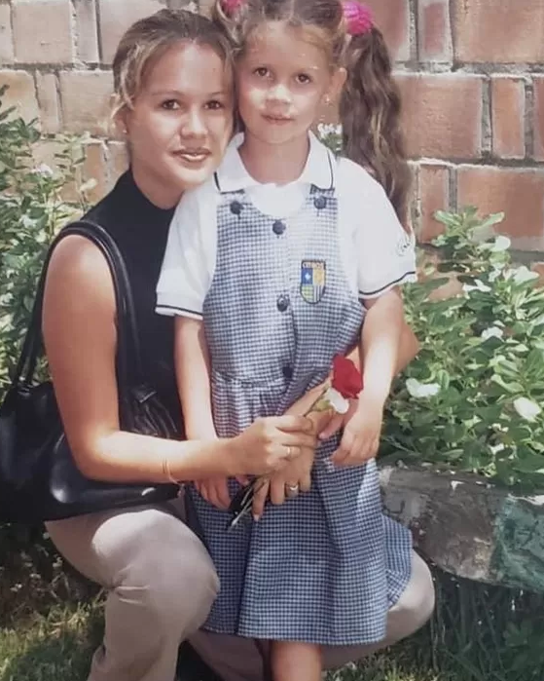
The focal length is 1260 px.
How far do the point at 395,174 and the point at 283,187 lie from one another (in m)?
0.25

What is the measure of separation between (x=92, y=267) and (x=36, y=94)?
58.7 inches

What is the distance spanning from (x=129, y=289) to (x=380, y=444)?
694 mm

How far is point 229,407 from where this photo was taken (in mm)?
1883

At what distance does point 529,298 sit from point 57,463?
961mm

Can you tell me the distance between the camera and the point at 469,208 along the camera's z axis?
99.2 inches

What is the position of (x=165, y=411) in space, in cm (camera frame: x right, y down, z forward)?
(-17, 11, 198)

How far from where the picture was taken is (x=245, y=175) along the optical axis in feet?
6.14

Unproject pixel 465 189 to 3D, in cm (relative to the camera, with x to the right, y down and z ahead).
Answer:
(41, -32, 267)

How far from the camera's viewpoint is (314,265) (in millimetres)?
1861

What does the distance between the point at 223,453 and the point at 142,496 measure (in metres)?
0.26

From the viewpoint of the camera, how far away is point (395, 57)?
2685 millimetres

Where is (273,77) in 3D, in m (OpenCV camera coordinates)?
(0.00, -0.38, 1.83)

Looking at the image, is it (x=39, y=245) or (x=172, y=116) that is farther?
(x=39, y=245)

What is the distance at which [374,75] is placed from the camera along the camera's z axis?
6.59 ft

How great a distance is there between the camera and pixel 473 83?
260cm

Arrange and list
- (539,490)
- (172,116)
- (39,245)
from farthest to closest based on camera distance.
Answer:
(39,245) > (539,490) > (172,116)

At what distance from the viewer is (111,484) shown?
6.51ft

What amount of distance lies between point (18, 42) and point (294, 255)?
1.68 metres

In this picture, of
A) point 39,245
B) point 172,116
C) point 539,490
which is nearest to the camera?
point 172,116

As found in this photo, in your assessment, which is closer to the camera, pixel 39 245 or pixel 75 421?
pixel 75 421

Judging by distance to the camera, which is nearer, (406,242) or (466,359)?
(406,242)

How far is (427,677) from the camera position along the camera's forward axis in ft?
7.34
